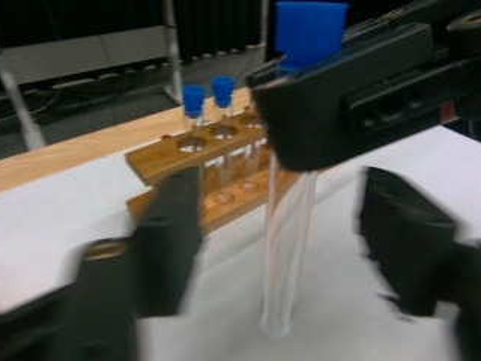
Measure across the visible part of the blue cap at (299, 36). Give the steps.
Real size ≈ 1.3 cm
Opposite edges: (277, 36), (341, 36)
Apparent size = 341 - 277 = 64 px
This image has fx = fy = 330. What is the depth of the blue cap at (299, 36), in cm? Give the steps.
Depth = focal length × real size / apparent size = 330 × 1.3 / 64 = 6.7 cm
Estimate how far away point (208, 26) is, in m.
2.267
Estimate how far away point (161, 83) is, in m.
2.029
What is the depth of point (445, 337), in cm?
22.4
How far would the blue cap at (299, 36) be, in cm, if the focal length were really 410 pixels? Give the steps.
Depth = focal length × real size / apparent size = 410 × 1.3 / 64 = 8.3 cm
